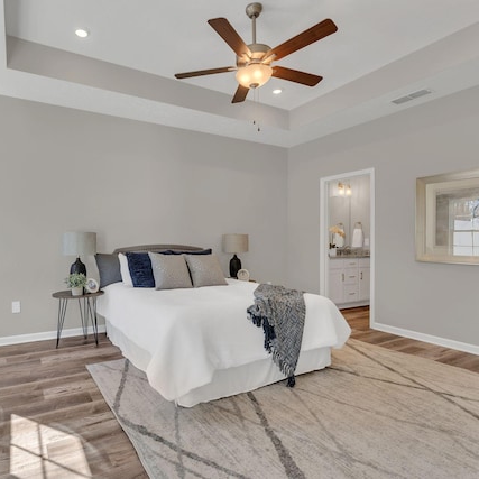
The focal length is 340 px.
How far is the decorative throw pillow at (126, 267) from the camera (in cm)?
385.9
